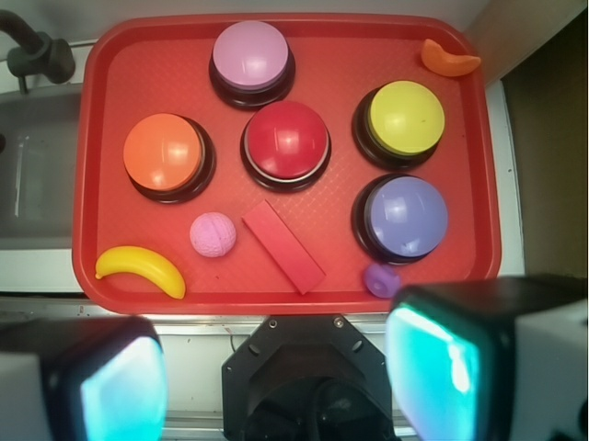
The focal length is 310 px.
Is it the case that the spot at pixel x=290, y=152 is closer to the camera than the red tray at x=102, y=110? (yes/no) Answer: yes
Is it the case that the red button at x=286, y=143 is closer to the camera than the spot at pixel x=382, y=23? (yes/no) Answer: yes
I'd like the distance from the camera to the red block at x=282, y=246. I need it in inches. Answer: 11.1 inches
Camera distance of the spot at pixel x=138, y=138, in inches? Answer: 10.5 inches
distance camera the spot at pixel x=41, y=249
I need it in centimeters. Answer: 29.7 centimeters
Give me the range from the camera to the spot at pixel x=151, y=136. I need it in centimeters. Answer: 26.7 centimeters
